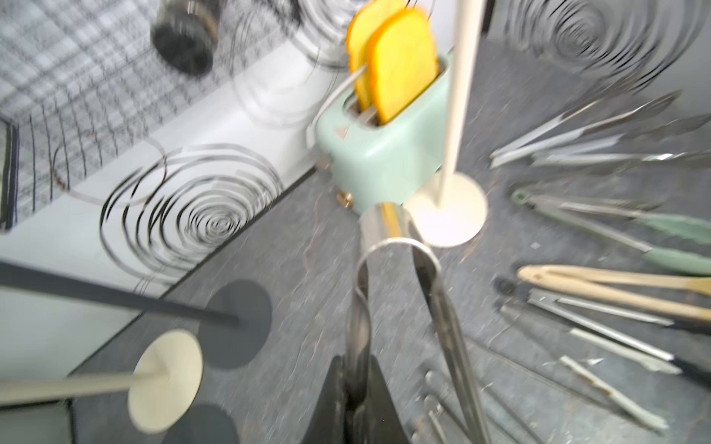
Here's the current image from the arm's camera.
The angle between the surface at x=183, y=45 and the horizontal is 89°.
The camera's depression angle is 61°.
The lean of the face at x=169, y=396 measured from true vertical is 89°.
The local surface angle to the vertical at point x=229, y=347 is 89°.
